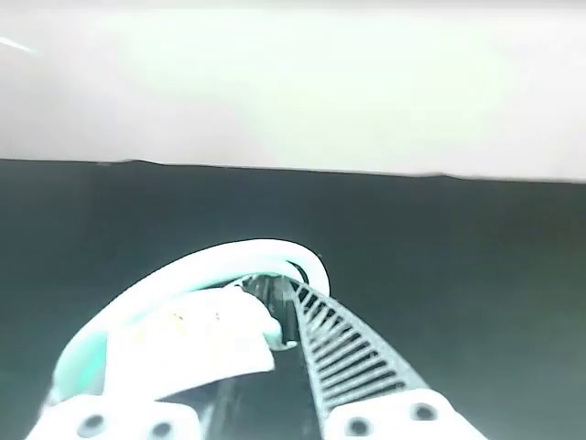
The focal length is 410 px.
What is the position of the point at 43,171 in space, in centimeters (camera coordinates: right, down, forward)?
(-37.5, -6.9, 59.7)

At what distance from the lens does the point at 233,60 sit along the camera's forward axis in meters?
0.433

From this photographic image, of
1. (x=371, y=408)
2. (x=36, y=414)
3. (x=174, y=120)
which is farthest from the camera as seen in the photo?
(x=174, y=120)

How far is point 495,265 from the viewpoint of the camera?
1.483 feet

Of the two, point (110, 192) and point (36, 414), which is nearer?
point (36, 414)

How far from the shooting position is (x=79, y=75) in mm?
477

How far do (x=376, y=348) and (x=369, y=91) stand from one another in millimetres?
388

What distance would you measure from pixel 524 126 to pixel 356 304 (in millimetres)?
268

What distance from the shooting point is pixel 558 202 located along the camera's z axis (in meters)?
0.502

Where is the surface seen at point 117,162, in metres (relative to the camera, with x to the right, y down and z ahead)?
(-0.266, -0.082, 0.593)

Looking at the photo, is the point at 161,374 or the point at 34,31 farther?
the point at 34,31

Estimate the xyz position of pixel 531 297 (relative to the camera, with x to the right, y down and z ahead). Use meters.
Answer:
(0.232, 0.079, 0.422)

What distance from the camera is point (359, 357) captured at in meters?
0.096

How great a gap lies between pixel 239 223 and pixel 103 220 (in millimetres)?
177

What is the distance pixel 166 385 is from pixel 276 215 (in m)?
0.426

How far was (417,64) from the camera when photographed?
415 millimetres

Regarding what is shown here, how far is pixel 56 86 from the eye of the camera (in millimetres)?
495

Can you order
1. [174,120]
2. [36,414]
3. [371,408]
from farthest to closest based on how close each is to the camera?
[174,120]
[36,414]
[371,408]

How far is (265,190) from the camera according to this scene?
542 mm

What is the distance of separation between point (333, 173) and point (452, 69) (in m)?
0.196

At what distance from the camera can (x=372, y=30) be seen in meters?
0.395

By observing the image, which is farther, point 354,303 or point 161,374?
point 354,303

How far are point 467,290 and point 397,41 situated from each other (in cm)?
26.0
